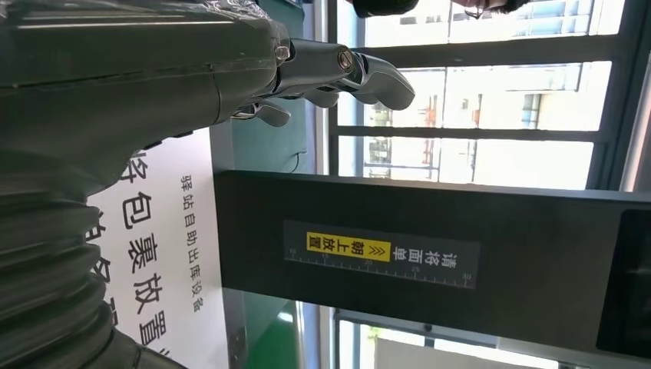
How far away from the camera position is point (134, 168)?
0.235m

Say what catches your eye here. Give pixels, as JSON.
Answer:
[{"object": "black scanner column", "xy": [430, 254]}]
